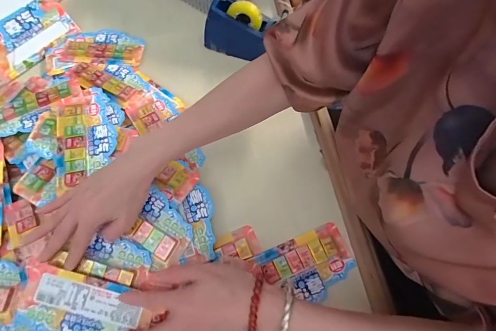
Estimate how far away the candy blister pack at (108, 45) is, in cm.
55.8
